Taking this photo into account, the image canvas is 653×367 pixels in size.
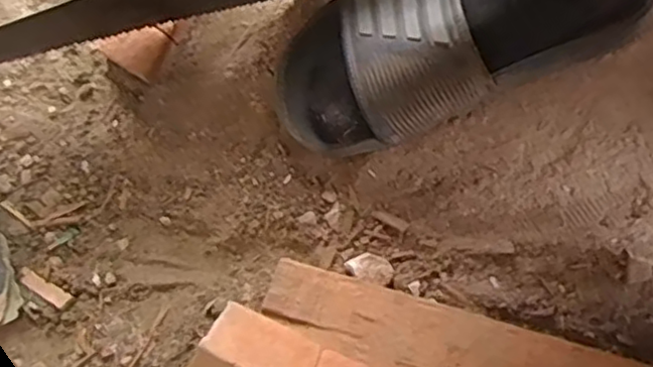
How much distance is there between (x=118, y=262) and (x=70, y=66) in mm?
148

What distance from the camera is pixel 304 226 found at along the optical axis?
1.497 ft

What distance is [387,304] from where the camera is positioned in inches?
15.08

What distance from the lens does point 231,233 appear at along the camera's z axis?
1.485 ft

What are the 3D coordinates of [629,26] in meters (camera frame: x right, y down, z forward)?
(0.201, -0.104, 0.441)

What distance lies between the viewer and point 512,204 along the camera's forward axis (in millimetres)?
456

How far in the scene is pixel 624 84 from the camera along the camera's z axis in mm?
460

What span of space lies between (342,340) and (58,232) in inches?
8.24

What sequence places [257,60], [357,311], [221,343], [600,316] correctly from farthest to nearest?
[257,60] > [600,316] > [357,311] > [221,343]

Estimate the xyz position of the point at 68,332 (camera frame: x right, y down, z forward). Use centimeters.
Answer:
(-16.9, 9.7, 43.6)

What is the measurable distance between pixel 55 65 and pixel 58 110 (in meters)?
0.034

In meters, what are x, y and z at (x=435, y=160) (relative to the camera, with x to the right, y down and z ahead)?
(0.077, -0.016, 0.465)

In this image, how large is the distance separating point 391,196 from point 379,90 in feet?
0.286

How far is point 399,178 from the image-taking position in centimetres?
46.5

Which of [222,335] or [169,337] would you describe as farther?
[169,337]

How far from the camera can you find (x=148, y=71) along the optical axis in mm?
461

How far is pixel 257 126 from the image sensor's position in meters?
0.467

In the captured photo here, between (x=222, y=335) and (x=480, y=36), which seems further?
(x=480, y=36)

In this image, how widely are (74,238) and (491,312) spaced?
0.282m

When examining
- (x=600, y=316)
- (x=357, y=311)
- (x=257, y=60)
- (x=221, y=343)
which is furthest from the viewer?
(x=257, y=60)

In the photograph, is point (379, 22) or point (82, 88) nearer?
point (379, 22)

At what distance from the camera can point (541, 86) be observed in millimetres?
464

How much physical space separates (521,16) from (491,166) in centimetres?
11.0
